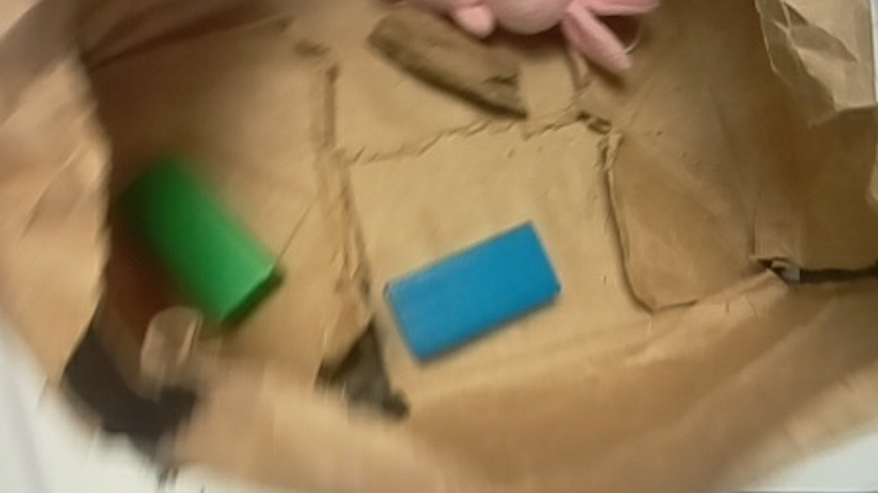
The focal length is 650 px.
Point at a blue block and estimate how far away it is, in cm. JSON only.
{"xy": [446, 304], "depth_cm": 24.3}
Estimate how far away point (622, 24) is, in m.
0.249
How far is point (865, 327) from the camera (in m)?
0.161
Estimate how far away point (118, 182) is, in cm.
24.9
